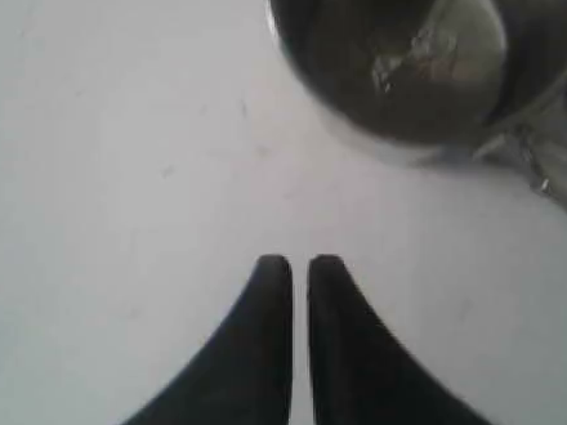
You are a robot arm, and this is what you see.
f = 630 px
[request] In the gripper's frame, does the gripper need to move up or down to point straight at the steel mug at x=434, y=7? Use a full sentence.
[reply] In the end effector's frame, the vertical direction toward the steel mug at x=434, y=7 is up.
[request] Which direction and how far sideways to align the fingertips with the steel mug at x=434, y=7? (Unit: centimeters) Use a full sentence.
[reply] With respect to the gripper tips, the lateral displacement of the steel mug at x=434, y=7 is 5.2 cm to the right.
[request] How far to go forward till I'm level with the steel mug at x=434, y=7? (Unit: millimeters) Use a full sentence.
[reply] The gripper's remaining advance to be level with the steel mug at x=434, y=7 is 138 mm.
